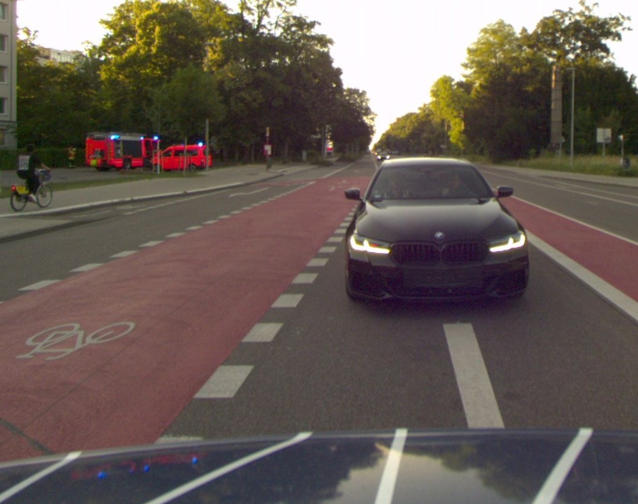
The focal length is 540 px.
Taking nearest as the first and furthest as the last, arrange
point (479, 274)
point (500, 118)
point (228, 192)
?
point (479, 274) < point (228, 192) < point (500, 118)

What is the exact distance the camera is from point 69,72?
72737 mm

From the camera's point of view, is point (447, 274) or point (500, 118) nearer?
point (447, 274)

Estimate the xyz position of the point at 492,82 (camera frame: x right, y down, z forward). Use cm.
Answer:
(2152, -2063, 6229)

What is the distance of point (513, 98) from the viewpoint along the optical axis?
206 ft

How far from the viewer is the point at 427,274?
503 cm

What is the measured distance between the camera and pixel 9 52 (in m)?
59.0

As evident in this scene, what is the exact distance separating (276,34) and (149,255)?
49.0 metres

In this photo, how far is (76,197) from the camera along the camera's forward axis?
20.5 m

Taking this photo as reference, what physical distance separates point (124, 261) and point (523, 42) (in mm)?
66604

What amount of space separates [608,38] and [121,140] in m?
57.6

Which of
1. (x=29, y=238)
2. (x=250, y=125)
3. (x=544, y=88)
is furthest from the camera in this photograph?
(x=544, y=88)

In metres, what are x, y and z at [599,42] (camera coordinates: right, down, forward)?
(33.47, -24.55, 57.36)

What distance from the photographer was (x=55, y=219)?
53.0ft

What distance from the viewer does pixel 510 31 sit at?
7120cm

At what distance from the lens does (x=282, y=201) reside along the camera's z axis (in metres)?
19.1

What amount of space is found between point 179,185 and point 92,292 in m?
19.6

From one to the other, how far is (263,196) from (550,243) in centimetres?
1357

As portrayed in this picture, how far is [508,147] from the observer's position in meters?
63.2

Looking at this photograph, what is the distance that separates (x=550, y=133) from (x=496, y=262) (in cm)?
6801

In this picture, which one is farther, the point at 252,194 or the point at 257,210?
the point at 252,194

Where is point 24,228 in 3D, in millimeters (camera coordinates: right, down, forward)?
(-6426, -666, 13488)

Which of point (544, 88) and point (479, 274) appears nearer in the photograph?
point (479, 274)
